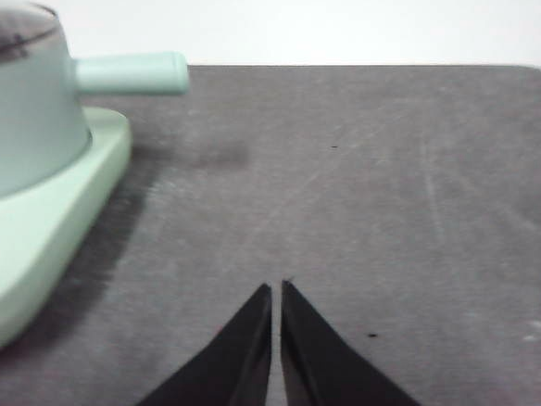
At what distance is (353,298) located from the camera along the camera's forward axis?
0.915 ft

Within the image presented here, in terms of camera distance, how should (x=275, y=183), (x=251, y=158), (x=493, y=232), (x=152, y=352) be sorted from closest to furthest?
(x=152, y=352), (x=493, y=232), (x=275, y=183), (x=251, y=158)

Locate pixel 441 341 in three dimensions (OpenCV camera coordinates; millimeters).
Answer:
(102, 83, 252)

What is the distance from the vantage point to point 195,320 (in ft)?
0.868

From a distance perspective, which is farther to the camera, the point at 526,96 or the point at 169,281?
the point at 526,96

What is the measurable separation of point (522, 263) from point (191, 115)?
391 mm

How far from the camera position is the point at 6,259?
228mm

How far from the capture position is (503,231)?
1.109 feet

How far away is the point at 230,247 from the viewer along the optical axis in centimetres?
32.1

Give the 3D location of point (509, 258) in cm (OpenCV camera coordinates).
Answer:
(17.8, 4.1, 31.2)

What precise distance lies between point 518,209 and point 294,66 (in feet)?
1.454

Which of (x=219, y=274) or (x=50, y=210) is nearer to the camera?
(x=50, y=210)

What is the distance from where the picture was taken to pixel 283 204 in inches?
14.51

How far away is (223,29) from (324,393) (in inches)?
26.68

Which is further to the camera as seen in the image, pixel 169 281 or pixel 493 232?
pixel 493 232

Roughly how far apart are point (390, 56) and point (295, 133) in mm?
309

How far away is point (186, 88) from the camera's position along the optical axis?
1.027 feet

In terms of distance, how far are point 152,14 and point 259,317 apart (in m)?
0.668

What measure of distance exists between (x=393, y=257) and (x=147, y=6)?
558mm

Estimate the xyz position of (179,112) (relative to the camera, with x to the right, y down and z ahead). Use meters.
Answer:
(-0.117, -0.116, 0.534)

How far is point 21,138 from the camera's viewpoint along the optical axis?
26.8cm

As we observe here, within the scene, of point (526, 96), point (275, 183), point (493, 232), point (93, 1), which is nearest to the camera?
point (493, 232)

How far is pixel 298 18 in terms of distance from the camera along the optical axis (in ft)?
2.154
